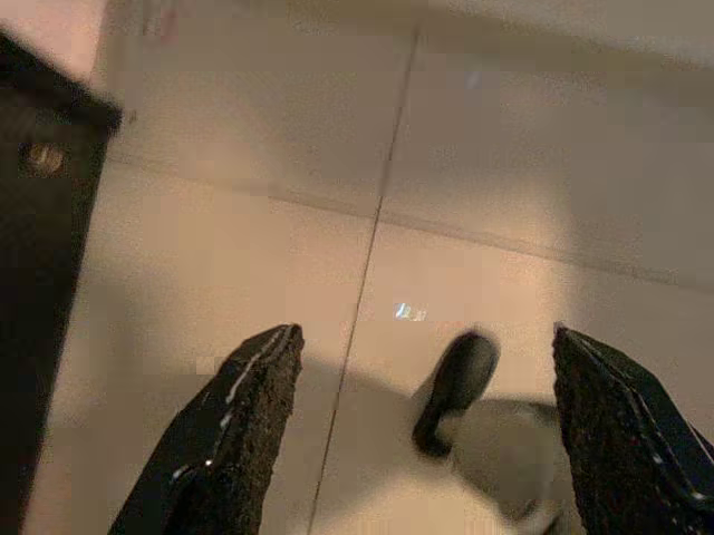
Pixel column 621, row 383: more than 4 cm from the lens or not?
Yep.
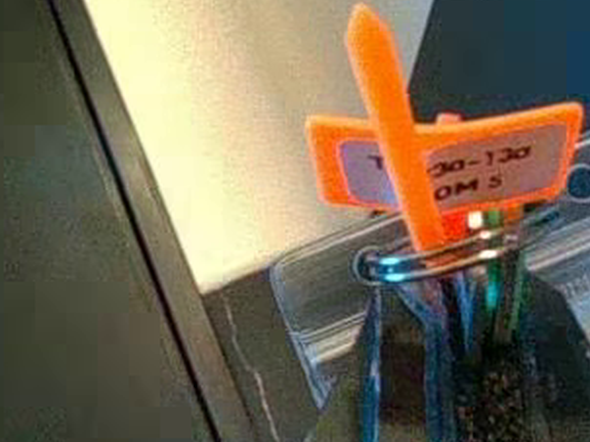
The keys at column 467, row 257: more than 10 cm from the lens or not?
Nope.
